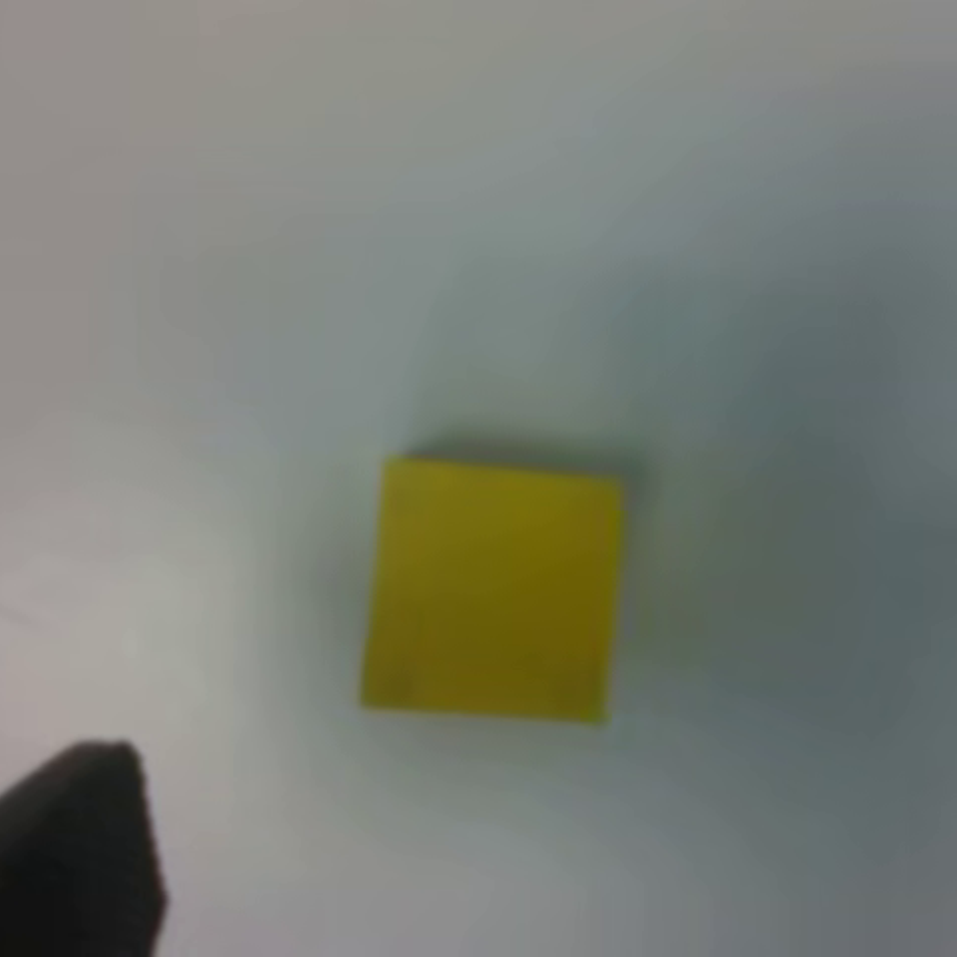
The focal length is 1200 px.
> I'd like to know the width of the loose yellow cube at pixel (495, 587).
My estimate is 3.8 cm.
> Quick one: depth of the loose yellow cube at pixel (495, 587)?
I'd say 18.6 cm.
